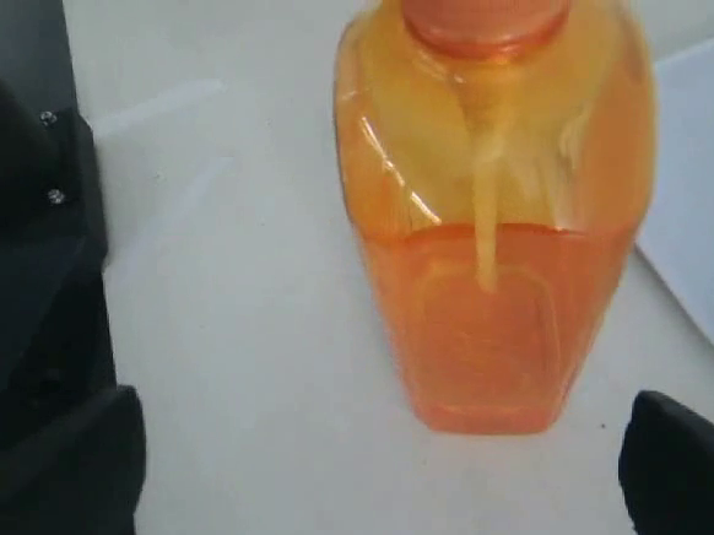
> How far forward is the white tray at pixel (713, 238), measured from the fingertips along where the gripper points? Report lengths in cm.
21.5 centimetres
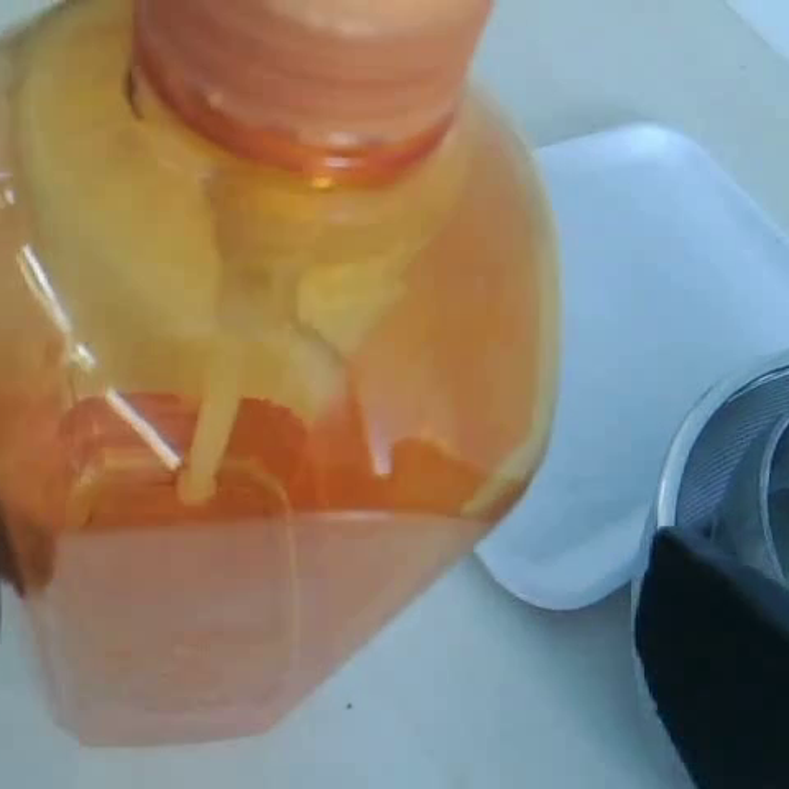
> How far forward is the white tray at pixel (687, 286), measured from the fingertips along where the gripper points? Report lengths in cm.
29.4 centimetres
